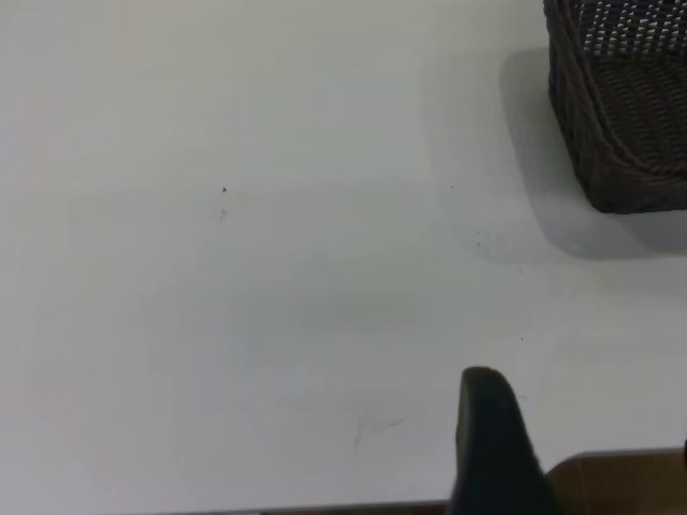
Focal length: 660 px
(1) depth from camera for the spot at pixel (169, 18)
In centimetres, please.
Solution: 58.7
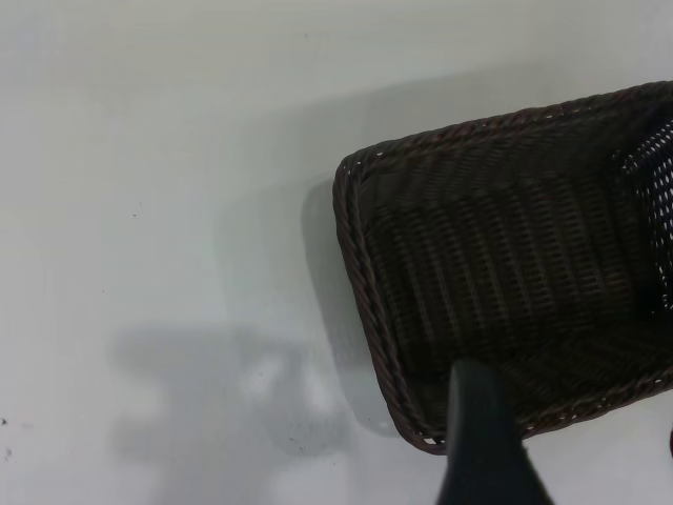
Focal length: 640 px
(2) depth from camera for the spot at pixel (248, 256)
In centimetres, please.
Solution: 48.7
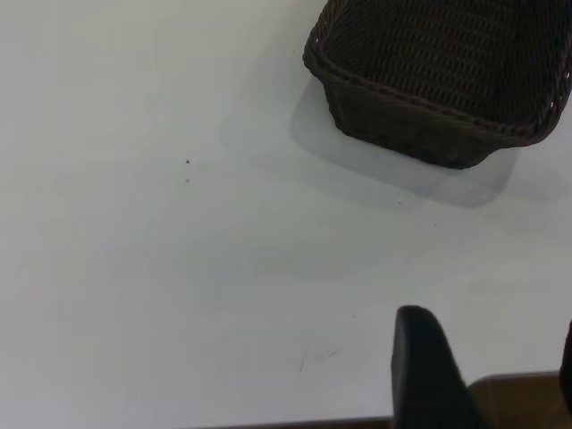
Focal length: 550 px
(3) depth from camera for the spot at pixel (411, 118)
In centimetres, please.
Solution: 41.5
